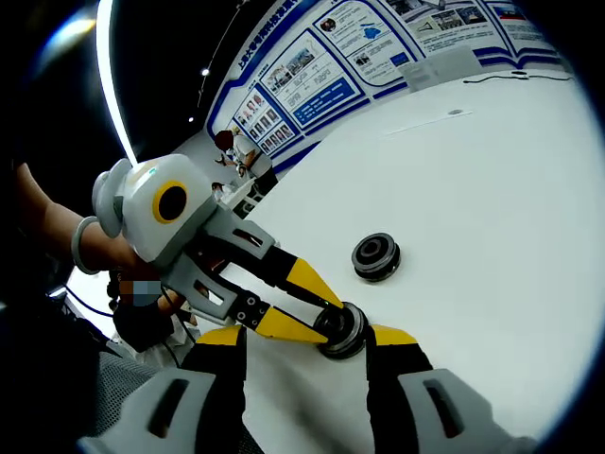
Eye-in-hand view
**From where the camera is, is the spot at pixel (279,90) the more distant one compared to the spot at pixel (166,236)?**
yes

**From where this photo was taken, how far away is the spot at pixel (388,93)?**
63.7 in

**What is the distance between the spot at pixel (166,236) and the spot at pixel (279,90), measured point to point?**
116.1 in

